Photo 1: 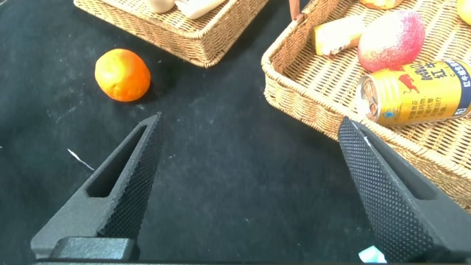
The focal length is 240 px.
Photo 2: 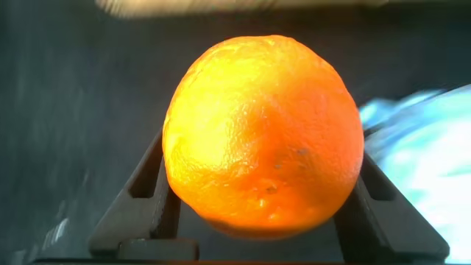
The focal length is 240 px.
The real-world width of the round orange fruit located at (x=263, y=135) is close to six centimetres.
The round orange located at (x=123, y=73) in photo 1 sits thirty-three centimetres from the camera.
